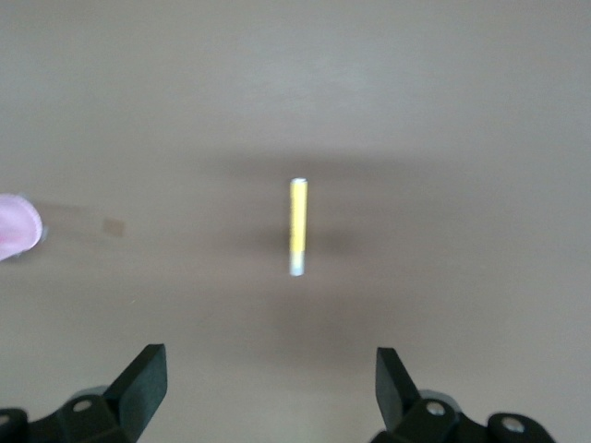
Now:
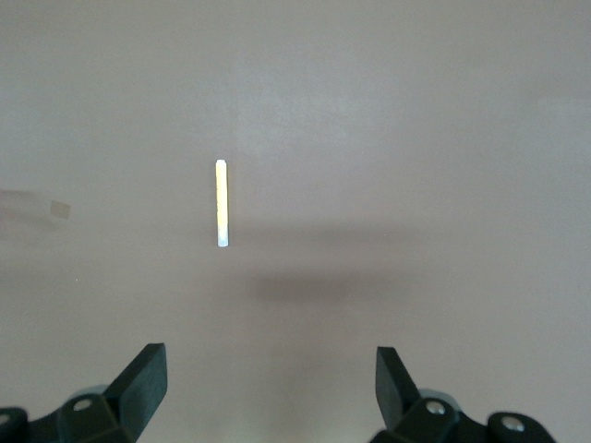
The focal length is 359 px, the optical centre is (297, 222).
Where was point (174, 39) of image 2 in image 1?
[248, 30]
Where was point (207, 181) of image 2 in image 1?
[281, 202]
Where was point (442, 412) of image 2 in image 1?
on the gripper
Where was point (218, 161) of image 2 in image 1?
[295, 180]
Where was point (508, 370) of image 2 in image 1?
out of view
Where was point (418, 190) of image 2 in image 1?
[528, 220]
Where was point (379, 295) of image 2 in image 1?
[467, 332]
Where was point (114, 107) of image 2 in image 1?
[174, 113]
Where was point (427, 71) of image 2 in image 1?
[561, 77]
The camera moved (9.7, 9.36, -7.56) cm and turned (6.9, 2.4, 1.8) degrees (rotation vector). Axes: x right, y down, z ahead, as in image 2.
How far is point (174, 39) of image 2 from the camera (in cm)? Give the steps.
In image 1: (248, 30)
Lens distortion: small
Corrected for the turn = (248, 30) rotated by (-6.9, -2.4, -1.8) degrees = (231, 83)
Shift in x = 231 - 174 = 57 px
Pixels from centre = 231 - 297 = -66 px
Depth = (focal length * move right - pixels from centre * move ahead) / shift = (359 * 9.7 - (-66) * (-7.56)) / 57 = (3482.3 - 498.96) / 57 = 2983.34 / 57 = 52.3 cm
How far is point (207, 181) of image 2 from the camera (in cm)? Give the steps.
In image 1: (281, 202)
Lens distortion: small
Corrected for the turn = (281, 202) rotated by (-6.9, -2.4, -1.8) degrees = (266, 246)
Shift in y = 246 - 181 = 65 px
Pixels from centre = 246 - 222 = 24 px
Depth = (focal length * move down - pixels from centre * move ahead) / shift = (359 * 9.36 - 24 * (-7.56)) / 65 = (3360.24 - (-181.44)) / 65 = 3541.68 / 65 = 54.5 cm
